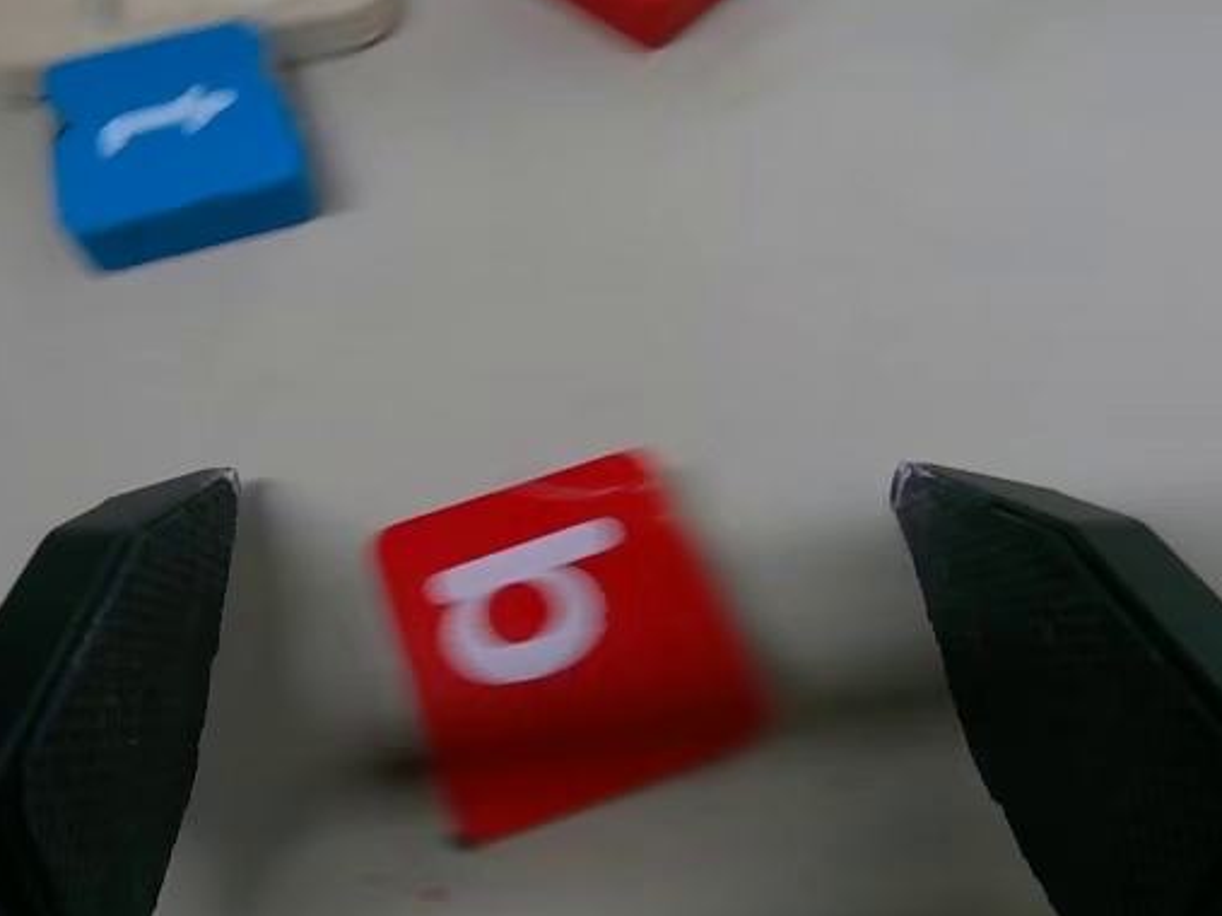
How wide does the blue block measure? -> About 3.1 cm
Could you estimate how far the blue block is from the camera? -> About 12.1 cm
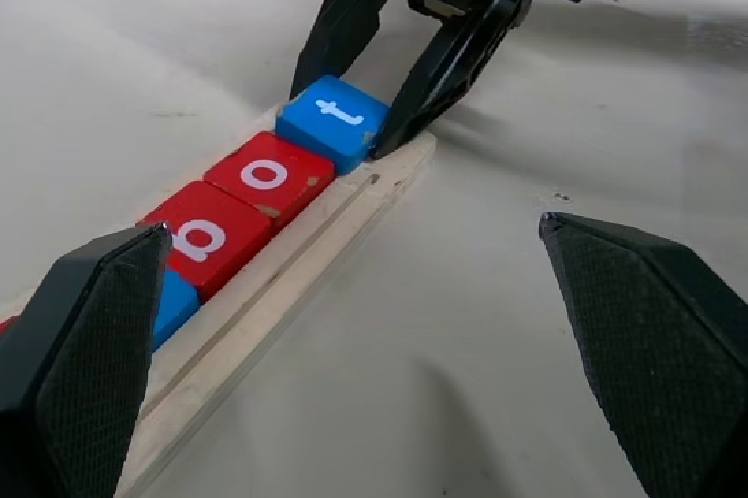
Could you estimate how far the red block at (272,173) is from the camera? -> About 17.4 cm
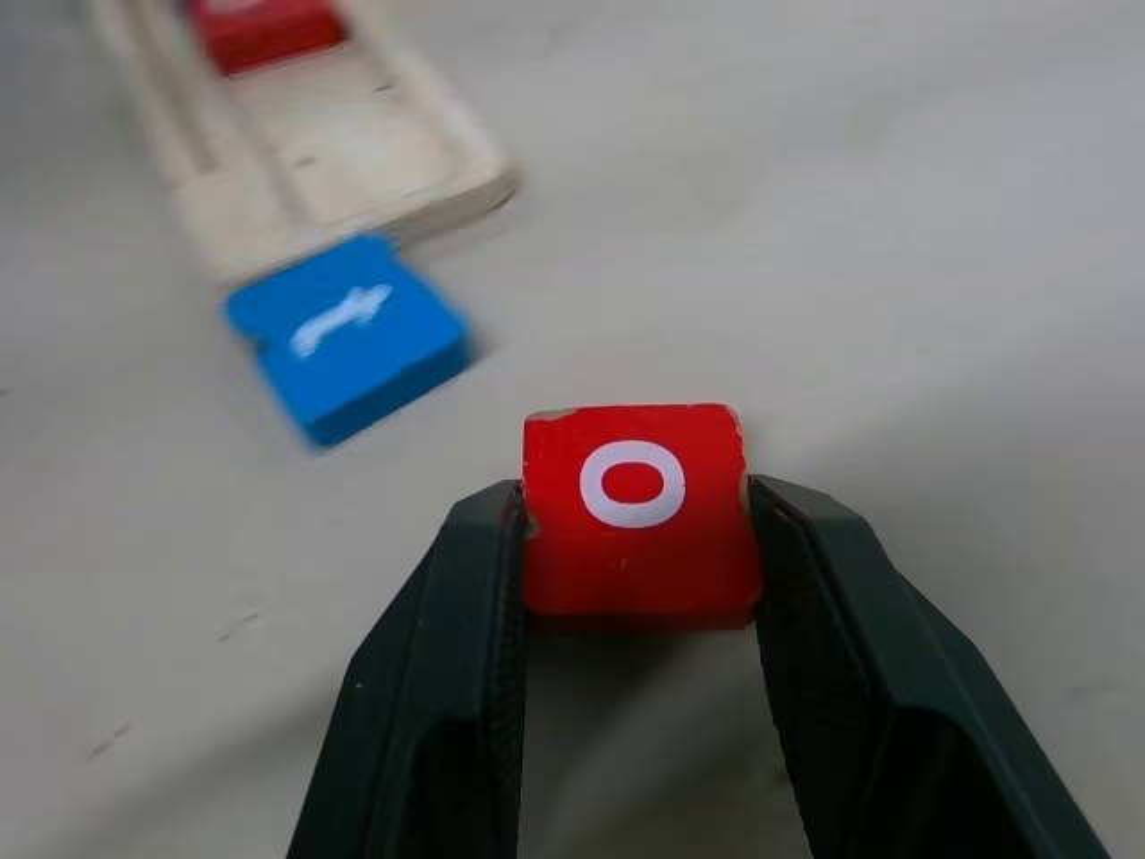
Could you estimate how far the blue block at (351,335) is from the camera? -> About 11.6 cm
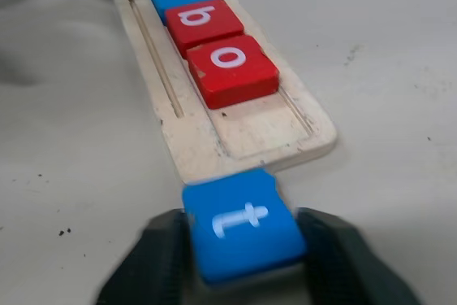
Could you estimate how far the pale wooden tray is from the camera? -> About 11.9 cm
